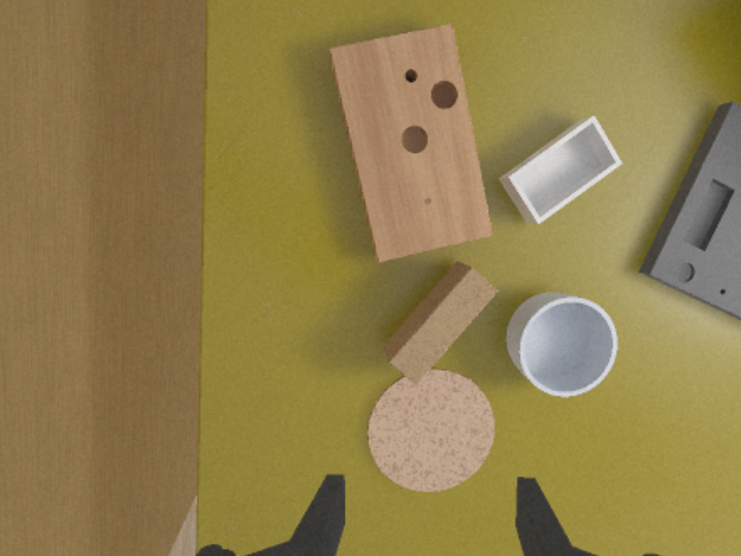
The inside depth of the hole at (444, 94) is 0.6 inches.
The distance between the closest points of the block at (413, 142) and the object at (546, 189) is 0.7 inches.
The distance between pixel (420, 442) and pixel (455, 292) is 5.2 inches.
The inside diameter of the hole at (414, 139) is 0.7 inches.
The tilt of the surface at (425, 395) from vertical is 90°.
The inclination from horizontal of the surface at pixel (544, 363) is 0°.
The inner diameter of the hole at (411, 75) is 0.3 inches.
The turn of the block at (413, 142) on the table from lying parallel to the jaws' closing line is 77°.
